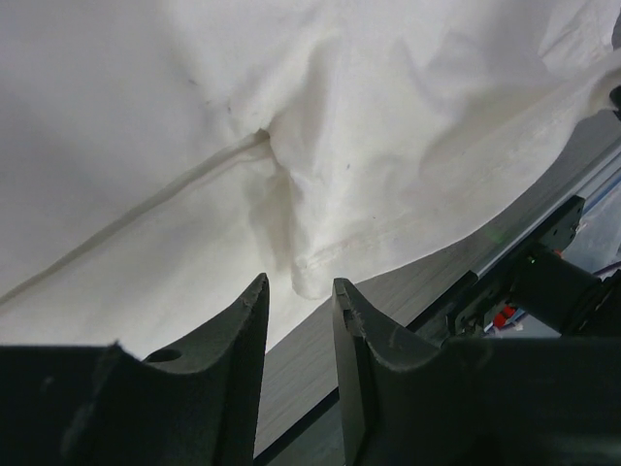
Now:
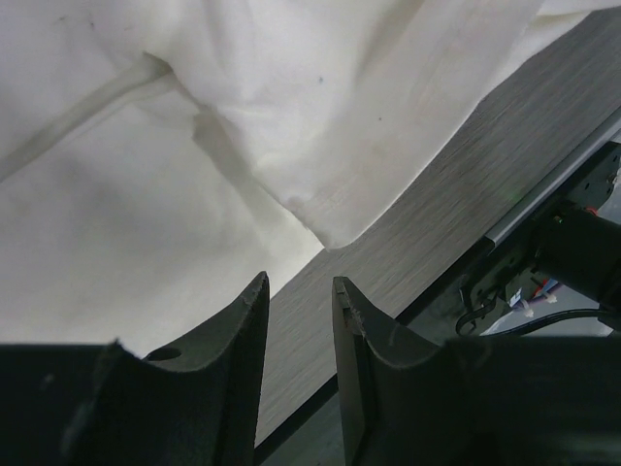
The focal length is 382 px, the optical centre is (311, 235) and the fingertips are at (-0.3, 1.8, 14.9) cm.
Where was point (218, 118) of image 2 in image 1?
[289, 180]
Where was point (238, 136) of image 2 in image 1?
[296, 198]
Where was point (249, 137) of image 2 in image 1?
[304, 200]
